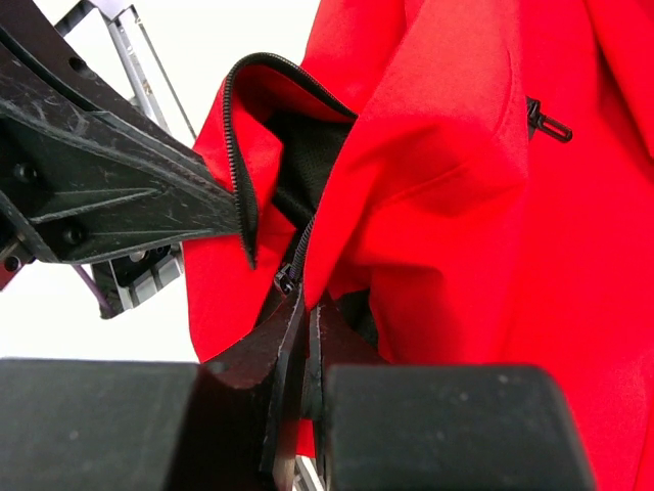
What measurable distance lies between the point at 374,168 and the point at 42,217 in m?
0.127

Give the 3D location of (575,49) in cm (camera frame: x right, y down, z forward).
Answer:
(14.6, -11.8, 23.2)

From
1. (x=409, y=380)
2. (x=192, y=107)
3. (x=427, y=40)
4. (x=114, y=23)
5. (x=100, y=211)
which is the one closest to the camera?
(x=409, y=380)

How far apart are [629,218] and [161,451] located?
24.7 centimetres

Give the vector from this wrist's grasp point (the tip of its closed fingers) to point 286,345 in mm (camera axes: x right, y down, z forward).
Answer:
(-3, 4, -60)

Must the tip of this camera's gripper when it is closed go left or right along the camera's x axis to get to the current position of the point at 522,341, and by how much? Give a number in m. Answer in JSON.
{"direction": "right", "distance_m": 0.104}

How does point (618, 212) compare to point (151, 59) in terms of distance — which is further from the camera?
point (151, 59)

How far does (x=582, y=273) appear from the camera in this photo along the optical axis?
201 mm

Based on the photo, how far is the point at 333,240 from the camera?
0.412ft

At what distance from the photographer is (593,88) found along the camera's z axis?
0.227m

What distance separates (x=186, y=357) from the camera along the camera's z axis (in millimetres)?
333

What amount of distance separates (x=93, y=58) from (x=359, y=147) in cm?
53.7

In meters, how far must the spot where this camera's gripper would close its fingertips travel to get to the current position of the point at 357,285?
0.029

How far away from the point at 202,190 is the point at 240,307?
55mm

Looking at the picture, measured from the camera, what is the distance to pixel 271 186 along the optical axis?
157 millimetres

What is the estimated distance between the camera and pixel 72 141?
0.132 metres

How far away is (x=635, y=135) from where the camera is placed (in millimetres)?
219

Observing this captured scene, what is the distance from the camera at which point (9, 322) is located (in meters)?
0.437

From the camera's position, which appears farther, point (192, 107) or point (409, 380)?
point (192, 107)

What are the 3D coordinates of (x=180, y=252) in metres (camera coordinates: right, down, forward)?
(-0.135, 0.000, 0.367)

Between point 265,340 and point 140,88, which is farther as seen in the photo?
point 140,88

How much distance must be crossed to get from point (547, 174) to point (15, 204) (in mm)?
248

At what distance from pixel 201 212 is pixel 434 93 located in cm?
9.7

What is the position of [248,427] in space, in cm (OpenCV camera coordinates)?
(-1.0, 2.3, 5.2)

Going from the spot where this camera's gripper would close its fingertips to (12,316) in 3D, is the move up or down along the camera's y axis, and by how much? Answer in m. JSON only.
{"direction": "down", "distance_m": 0.055}

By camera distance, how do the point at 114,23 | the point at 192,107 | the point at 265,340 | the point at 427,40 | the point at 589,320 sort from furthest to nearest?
1. the point at 114,23
2. the point at 192,107
3. the point at 589,320
4. the point at 427,40
5. the point at 265,340

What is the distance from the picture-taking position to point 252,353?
84 mm
